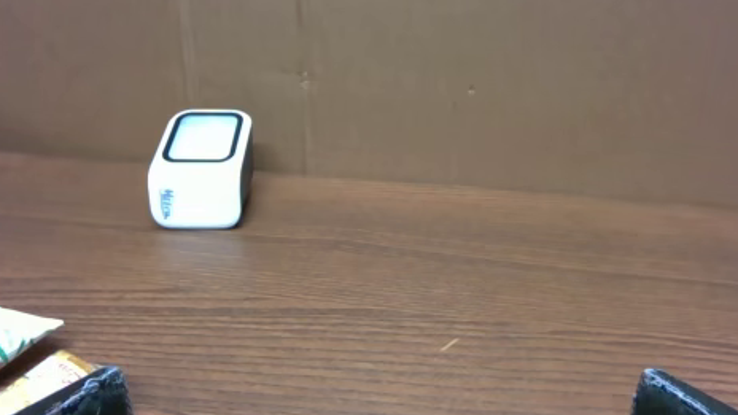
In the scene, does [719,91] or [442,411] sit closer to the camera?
[442,411]

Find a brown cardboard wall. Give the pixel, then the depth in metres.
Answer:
[512, 53], 0.563 metres

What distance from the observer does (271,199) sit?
595 millimetres

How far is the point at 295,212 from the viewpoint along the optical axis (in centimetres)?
56.6

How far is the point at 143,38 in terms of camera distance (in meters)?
0.626

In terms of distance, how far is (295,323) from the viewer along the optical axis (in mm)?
397

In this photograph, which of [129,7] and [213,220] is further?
[129,7]

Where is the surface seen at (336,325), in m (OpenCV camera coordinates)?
(-0.025, 0.090, 0.395)

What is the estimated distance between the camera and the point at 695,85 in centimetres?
54.6

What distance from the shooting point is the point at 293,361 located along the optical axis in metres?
0.359

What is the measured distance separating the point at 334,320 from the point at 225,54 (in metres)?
0.374

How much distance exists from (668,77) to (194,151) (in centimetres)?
50.7

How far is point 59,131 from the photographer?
703mm

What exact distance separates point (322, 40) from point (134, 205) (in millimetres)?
280

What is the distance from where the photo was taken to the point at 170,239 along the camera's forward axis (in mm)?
508

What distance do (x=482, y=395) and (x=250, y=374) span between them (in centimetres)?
15.5

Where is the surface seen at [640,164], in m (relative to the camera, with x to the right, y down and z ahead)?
(0.316, -0.050, 0.592)

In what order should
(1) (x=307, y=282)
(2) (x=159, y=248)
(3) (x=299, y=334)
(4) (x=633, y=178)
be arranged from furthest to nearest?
(4) (x=633, y=178), (2) (x=159, y=248), (1) (x=307, y=282), (3) (x=299, y=334)
